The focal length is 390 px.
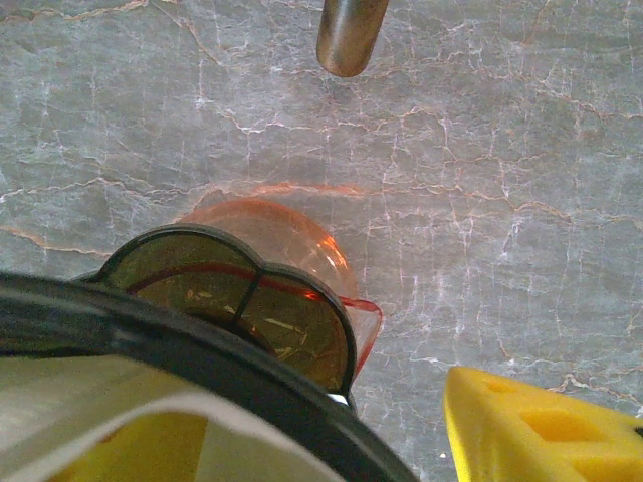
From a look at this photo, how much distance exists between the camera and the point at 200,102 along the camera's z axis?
7.42 inches

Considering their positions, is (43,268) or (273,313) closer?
(273,313)

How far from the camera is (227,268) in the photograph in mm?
107

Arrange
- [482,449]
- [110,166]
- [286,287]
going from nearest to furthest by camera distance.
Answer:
[482,449] < [286,287] < [110,166]

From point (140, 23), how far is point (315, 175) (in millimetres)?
109

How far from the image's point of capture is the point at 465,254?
0.203m

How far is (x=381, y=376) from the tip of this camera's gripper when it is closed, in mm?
126

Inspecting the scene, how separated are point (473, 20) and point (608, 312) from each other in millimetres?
168

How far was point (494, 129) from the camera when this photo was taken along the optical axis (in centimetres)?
19.6

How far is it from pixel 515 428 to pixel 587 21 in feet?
0.693

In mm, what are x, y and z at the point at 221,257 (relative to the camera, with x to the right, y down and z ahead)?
(-28, 5, 107)

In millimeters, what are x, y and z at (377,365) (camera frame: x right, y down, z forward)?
(27, 68, 208)

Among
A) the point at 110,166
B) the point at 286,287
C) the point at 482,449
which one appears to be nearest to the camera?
the point at 482,449

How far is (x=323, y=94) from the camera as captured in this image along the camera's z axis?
0.190 metres

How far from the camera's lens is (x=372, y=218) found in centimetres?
19.9

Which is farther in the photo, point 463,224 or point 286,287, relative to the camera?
point 463,224

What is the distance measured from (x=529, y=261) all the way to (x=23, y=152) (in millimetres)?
259

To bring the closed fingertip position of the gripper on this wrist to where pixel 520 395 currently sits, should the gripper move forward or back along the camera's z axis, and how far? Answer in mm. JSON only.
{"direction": "back", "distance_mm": 19}

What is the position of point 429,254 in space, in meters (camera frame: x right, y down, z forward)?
(0.053, 0.009, 0.202)

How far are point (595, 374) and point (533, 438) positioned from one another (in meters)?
0.197

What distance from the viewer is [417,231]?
0.658ft

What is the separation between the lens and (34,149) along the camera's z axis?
0.617 feet

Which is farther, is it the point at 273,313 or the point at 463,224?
the point at 463,224

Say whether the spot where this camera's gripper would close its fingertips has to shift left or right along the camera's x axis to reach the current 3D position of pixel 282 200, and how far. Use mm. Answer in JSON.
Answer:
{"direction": "left", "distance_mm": 22}

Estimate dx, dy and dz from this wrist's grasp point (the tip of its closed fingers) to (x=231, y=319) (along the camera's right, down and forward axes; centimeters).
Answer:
(-2.6, -1.3, 1.5)

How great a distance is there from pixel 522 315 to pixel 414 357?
6.2cm

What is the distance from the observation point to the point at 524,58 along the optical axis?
0.630 ft
